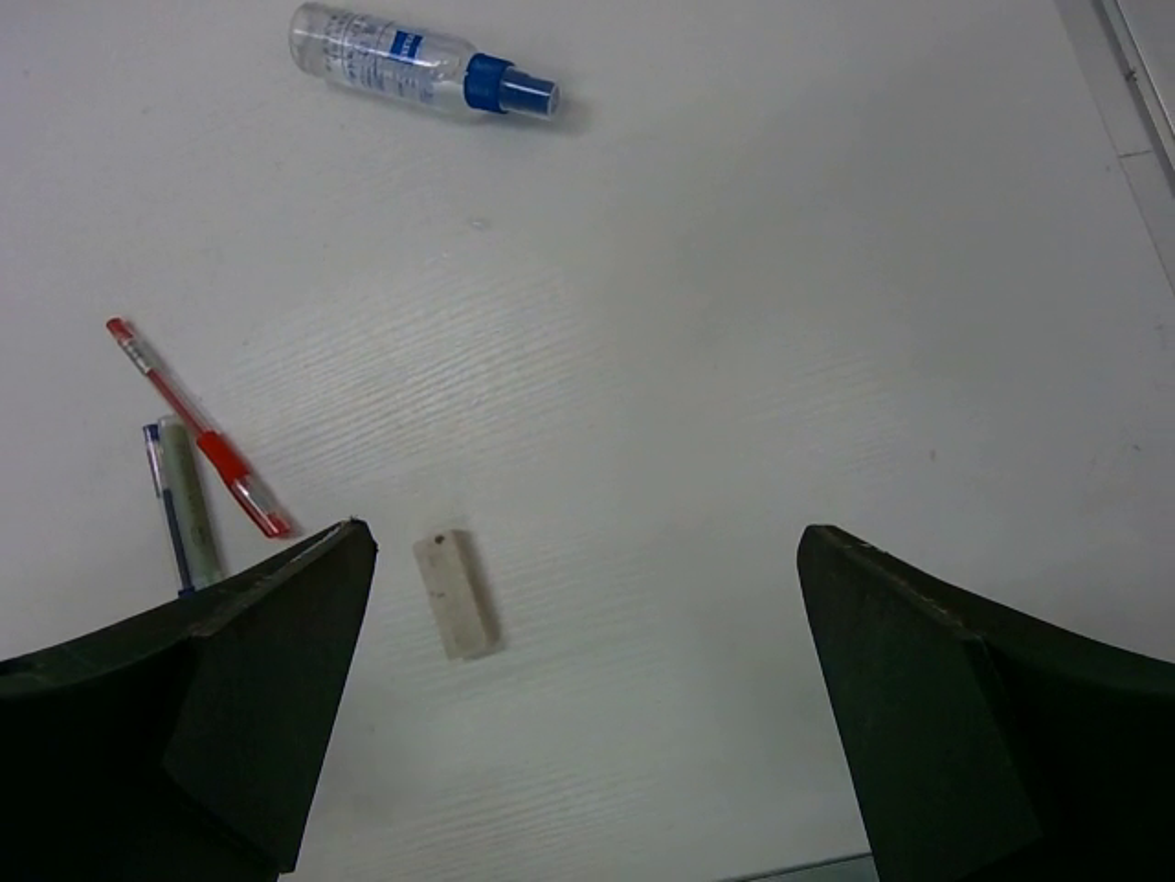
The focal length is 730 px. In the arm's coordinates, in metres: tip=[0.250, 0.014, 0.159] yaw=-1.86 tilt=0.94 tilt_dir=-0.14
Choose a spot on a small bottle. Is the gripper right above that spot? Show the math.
Small bottle: at (408, 61)
Where the gripper would land: (666, 512)
Error right in the picture ~ -0.107 m
Error up in the picture ~ 0.197 m
Picture right, in the arm's axes = (cos(yaw), sin(yaw)) = (cos(-1.86), sin(-1.86)) = (-0.285, -0.958)
Picture up, in the arm's axes = (-sin(yaw), cos(yaw)) = (0.958, -0.285)
Move = error right * picture right + error up * picture up = -0.107 * (-0.285, -0.958) + 0.197 * (0.958, -0.285) = (0.219, 0.046) m
Target = tip + move = (0.250, 0.014) + (0.219, 0.046) = (0.469, 0.060) m
Length of the move = sqrt(0.219**2 + 0.046**2) = 0.224 m
Lined up (within 0.02 m)? 0.224 >= 0.02, so no
